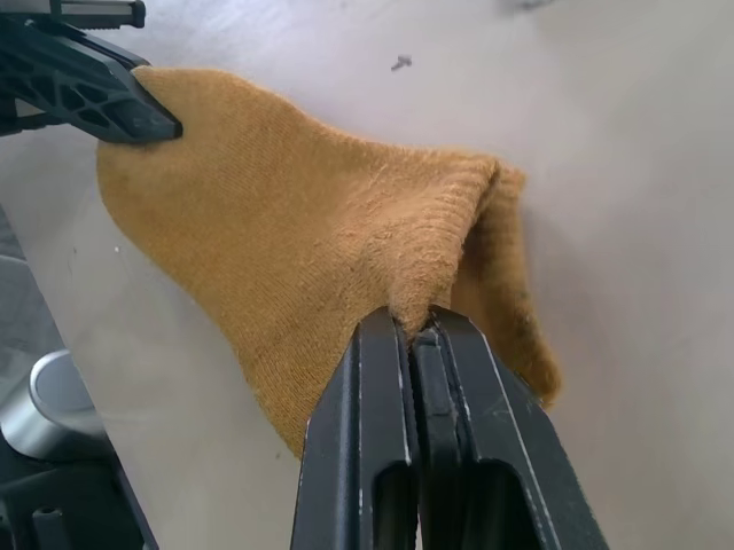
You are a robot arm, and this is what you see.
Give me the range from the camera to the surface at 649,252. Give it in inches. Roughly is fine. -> Approx. 5 in
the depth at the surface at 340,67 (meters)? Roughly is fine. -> Approx. 0.19 m
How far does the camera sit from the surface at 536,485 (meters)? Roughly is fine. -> Approx. 0.05 m
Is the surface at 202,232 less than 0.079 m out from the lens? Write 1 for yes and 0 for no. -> 0
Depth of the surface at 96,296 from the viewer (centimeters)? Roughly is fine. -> Approx. 20 cm
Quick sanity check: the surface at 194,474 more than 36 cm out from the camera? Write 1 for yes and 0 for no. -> 0
